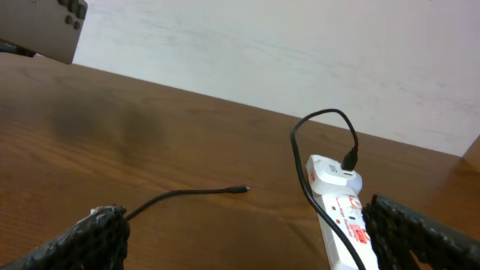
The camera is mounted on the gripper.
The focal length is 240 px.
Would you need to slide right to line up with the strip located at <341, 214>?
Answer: Yes.
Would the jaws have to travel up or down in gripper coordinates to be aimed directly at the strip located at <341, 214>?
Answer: Down.
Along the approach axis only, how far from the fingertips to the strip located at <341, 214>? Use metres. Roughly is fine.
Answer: 0.17 metres.
